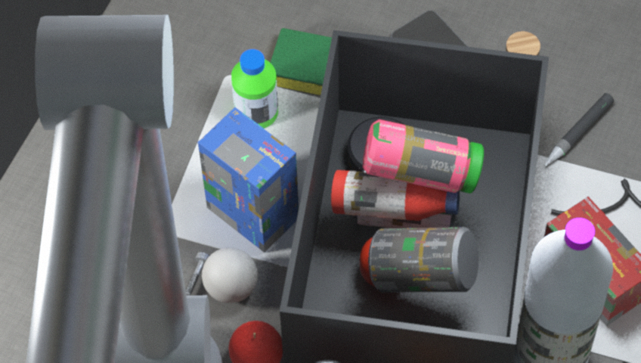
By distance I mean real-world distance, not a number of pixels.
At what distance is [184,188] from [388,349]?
385 millimetres

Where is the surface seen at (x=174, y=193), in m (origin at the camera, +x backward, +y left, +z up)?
(-2.215, 0.182, -0.015)

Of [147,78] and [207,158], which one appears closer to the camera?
[147,78]

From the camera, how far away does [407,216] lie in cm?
208.0

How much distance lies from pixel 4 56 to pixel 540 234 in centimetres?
141.0

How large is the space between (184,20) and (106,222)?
2.800 feet

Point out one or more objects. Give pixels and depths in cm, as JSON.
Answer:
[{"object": "box", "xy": [249, 179], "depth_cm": 203.7}]

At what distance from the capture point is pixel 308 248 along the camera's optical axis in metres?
2.10

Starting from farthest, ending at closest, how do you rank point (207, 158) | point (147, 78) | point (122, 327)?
point (207, 158), point (122, 327), point (147, 78)

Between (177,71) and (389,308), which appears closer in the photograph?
(389,308)

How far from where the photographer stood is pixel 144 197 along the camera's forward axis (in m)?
1.68

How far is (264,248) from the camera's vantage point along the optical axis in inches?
85.01

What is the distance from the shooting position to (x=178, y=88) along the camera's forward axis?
2.29m

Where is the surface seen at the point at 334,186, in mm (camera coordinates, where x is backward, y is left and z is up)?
(-2086, -17, -6)

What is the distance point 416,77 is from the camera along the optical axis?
2.17 metres

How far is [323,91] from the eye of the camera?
2083 millimetres

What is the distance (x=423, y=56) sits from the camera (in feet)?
6.99

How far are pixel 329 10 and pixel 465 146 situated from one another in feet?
1.30
